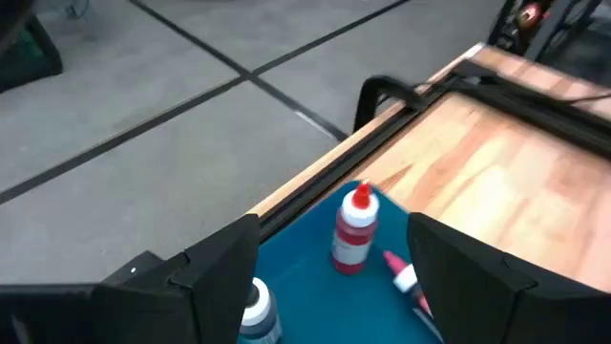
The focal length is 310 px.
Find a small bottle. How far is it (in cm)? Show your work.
Location: (357, 214)
Opposite edges: (336, 224), (374, 231)
Span in the image = √((374 - 336)² + (231 - 224)²) = 39 px
Real span ≈ 3.1 cm
Distance from the camera = focal length × real span / span in the image = 310 × 3.1 / 39 = 24.6 cm
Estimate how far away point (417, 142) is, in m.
0.438
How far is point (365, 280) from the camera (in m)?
0.305
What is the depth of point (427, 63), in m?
2.191
